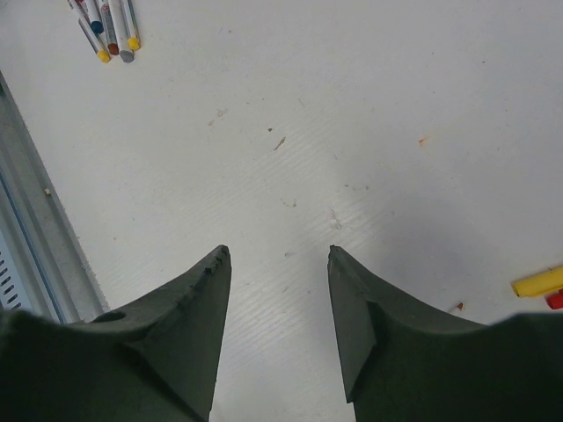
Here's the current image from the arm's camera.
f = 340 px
(1) If you measured from the camera, would the spot at (309, 400) or the spot at (54, 181) be closer?
Solution: the spot at (309, 400)
(2) how about the spot at (98, 283), is it farther than 10cm from the camera
Return a boolean.
Solution: true
(3) Which is nearer to the camera, would you say: the spot at (117, 192) or the spot at (324, 109)?
Solution: the spot at (324, 109)
(4) So how far away from us is the spot at (334, 119) in this picture? No need to be exact.
Solution: approx. 29cm
(5) How far is the spot at (390, 128) from me, looking through this camera? No need to be exact.
Solution: approx. 28cm
(6) How far would I have to move to get from the spot at (54, 181) to the spot at (324, 109) in a straight line? No need to be exact.
Solution: approx. 30cm
(7) Distance, the spot at (334, 119) to the spot at (98, 283)? No need to be exact.
Solution: approx. 28cm
